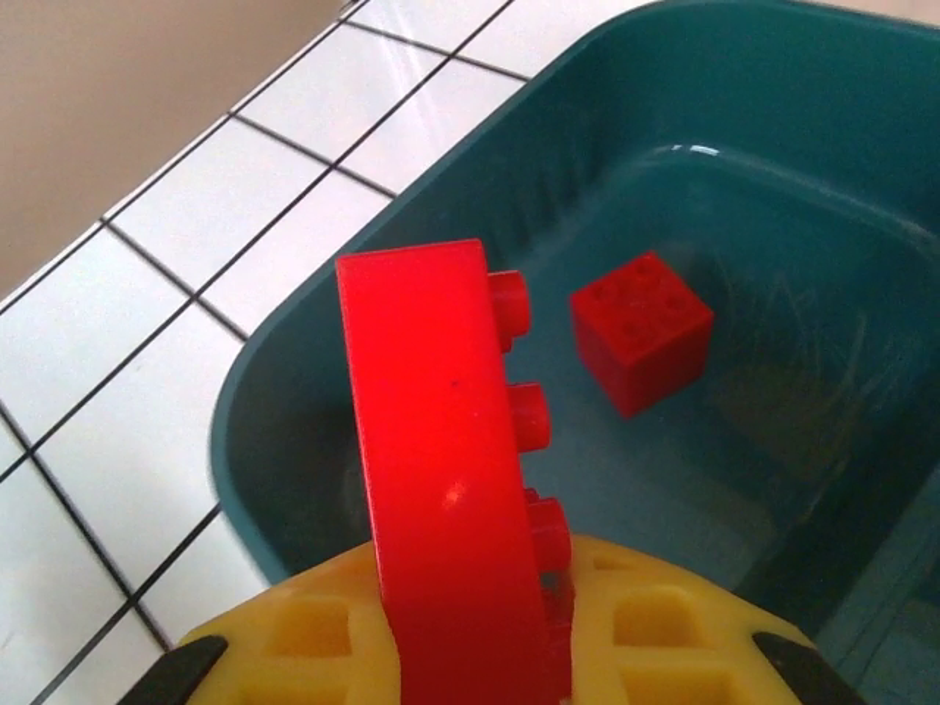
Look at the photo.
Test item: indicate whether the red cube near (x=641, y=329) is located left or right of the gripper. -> Right.
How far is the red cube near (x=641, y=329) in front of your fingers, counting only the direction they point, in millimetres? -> 93mm.
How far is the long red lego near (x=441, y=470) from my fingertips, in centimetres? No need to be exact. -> 3cm.
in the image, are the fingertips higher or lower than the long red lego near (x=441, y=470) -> Lower.
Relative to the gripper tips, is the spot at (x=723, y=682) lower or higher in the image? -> Lower.
